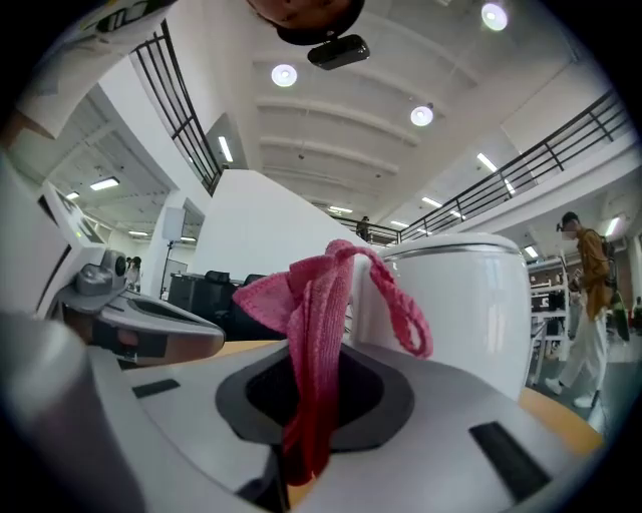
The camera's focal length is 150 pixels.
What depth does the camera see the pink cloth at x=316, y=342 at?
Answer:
0.080 meters
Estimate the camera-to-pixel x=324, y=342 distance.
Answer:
0.080 meters
